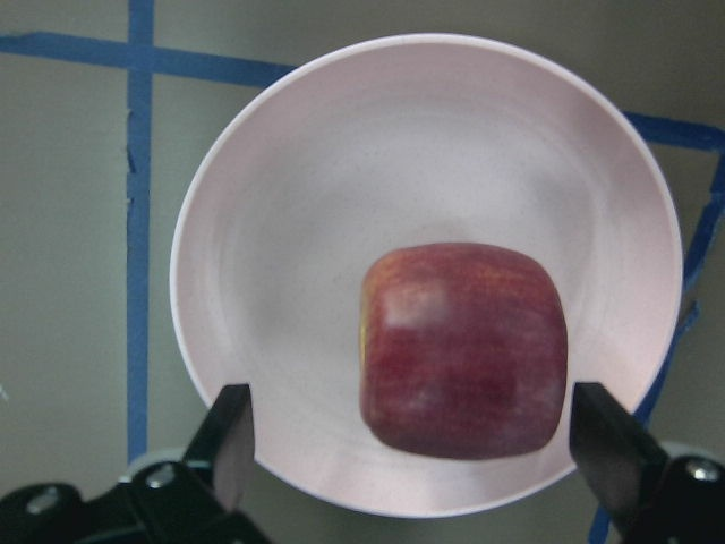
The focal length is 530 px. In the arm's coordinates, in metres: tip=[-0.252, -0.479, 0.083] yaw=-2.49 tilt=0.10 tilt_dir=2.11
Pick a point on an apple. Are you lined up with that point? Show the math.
Apple: pixel (465, 328)
Spot straight below the gripper: (409, 398)
Gap right in the picture ≈ 0.016 m
Gap up in the picture ≈ 0.021 m
Picture right, in the arm's axes = (cos(yaw), sin(yaw)) = (cos(-2.49), sin(-2.49)) = (-0.795, -0.606)
Picture up, in the arm's axes = (-sin(yaw), cos(yaw)) = (0.606, -0.795)
Move = gap right · picture right + gap up · picture up = 0.016 · (-0.795, -0.606) + 0.021 · (0.606, -0.795) = (0.000, -0.026) m
New position = tip + move = (-0.252, -0.479) + (0.000, -0.026) = (-0.252, -0.505) m
Distance to move = √(0.000² + (-0.026)²) = 0.026 m
Lined up (within 0.02 m)? 0.026 ≥ 0.02, so no
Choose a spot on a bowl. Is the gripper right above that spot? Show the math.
Bowl: pixel (411, 138)
Spot straight below the gripper: (409, 398)
Gap right in the picture ≈ 0.003 m
Gap up in the picture ≈ 0.071 m
Picture right, in the arm's axes = (cos(yaw), sin(yaw)) = (cos(-2.49), sin(-2.49)) = (-0.795, -0.606)
Picture up, in the arm's axes = (-sin(yaw), cos(yaw)) = (0.606, -0.795)
Move = gap right · picture right + gap up · picture up = 0.003 · (-0.795, -0.606) + 0.071 · (0.606, -0.795) = (0.041, -0.058) m
New position = tip + move = (-0.252, -0.479) + (0.041, -0.058) = (-0.211, -0.537) m
Distance to move = √(0.041² + (-0.058)²) = 0.071 m
Lined up (within 0.02 m)? 0.071 ≥ 0.02, so no
